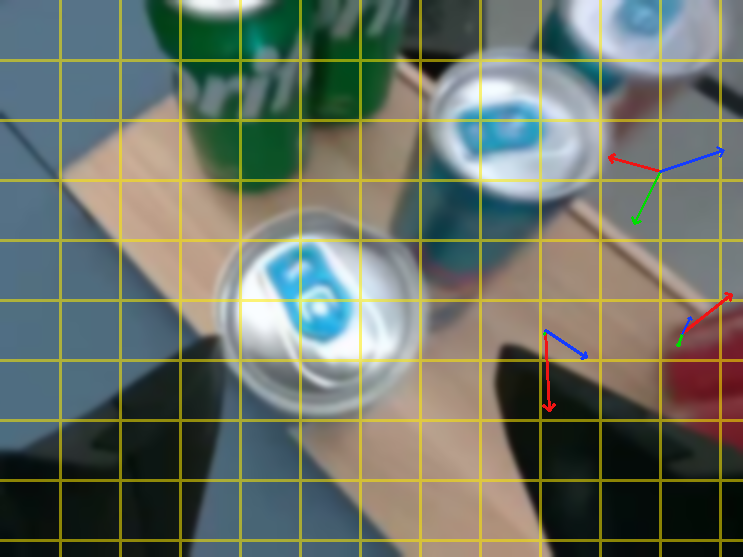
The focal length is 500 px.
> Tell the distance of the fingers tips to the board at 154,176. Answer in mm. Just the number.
217
